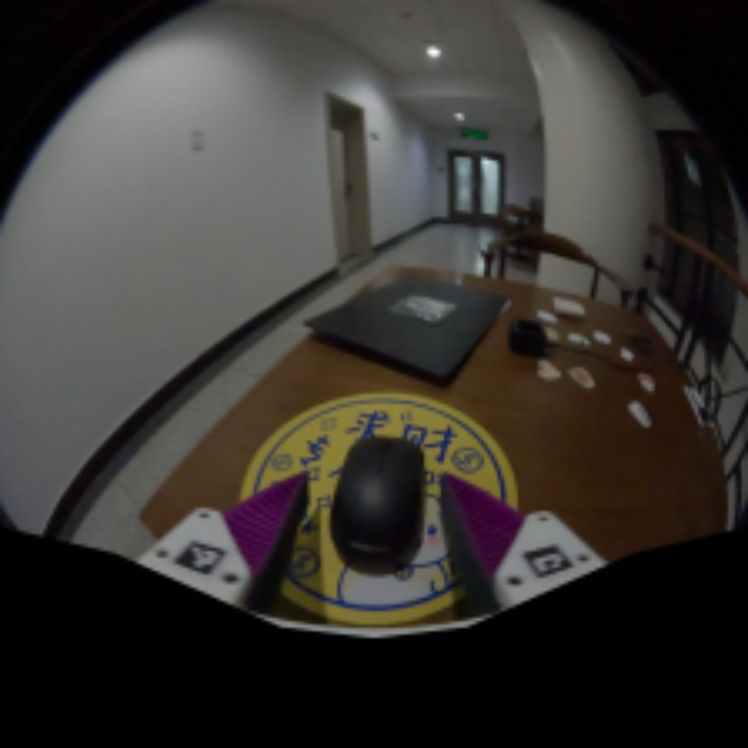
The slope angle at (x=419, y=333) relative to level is 2 degrees.
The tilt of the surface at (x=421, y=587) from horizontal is 0 degrees.
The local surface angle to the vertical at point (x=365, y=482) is 87 degrees.
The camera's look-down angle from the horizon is 35 degrees.
